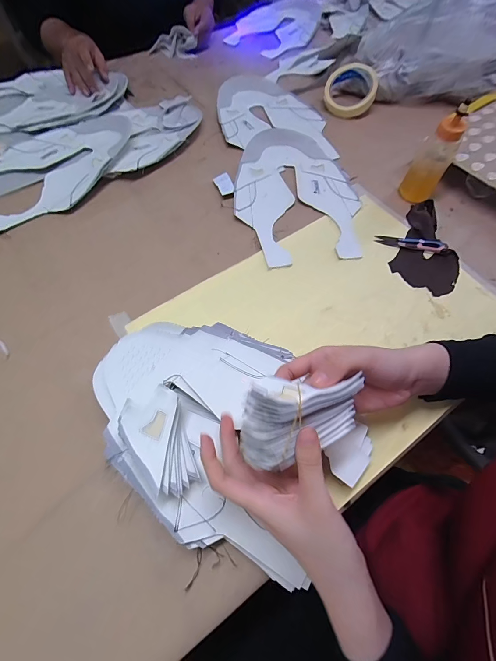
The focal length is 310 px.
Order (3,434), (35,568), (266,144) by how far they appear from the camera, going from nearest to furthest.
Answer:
(35,568) → (3,434) → (266,144)

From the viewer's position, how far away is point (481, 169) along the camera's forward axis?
509mm

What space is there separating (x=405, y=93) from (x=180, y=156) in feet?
1.563

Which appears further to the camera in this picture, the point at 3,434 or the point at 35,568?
the point at 3,434

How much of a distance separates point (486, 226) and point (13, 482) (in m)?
0.714

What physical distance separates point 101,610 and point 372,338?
15.64 inches

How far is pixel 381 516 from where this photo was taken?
0.390 metres

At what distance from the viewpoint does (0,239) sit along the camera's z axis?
0.449 metres

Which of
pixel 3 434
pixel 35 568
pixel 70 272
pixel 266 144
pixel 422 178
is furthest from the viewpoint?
pixel 266 144

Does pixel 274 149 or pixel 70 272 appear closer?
pixel 70 272

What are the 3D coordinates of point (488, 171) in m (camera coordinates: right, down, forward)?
(0.375, -0.247, 0.505)

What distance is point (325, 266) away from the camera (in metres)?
0.454

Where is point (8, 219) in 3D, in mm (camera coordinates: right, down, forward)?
(-357, -164, 460)

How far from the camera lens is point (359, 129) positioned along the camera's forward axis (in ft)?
2.073

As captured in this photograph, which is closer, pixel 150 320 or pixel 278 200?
pixel 150 320

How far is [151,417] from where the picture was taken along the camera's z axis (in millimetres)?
289

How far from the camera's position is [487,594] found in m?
0.229

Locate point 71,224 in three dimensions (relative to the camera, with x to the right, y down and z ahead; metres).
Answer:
(-0.263, -0.157, 0.462)

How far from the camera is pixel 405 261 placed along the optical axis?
18.08 inches

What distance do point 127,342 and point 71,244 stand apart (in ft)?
0.675

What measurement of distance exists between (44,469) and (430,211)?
62.2 centimetres

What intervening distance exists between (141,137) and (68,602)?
65.7 centimetres

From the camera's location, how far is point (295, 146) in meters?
0.568
